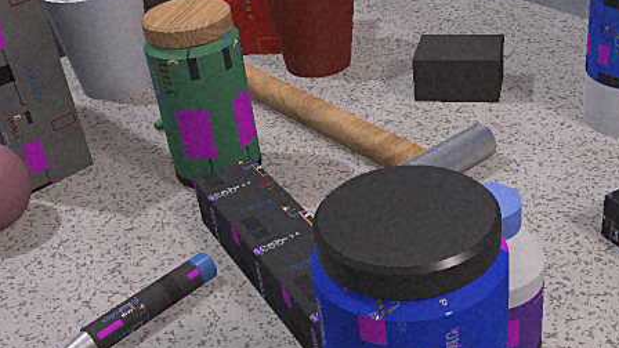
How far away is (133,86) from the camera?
77.9cm

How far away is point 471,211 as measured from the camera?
0.298 m

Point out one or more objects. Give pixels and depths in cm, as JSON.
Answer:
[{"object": "marker", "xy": [134, 312], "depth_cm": 49.0}, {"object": "cup", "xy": [311, 10], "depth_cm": 72.3}, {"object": "jar", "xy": [416, 345], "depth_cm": 28.8}]

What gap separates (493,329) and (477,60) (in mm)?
403

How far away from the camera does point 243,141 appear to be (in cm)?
60.6

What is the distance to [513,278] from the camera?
1.231 ft

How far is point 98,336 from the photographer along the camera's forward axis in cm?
47.6

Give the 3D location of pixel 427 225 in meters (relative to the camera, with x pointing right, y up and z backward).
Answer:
(0.042, -0.018, -0.294)

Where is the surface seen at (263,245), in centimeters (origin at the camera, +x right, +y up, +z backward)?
(-2.7, -4.2, -49.3)

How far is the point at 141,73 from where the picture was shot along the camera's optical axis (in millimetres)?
782

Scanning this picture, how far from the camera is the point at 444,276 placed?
0.277m

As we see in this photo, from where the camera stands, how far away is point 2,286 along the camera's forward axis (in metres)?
0.554
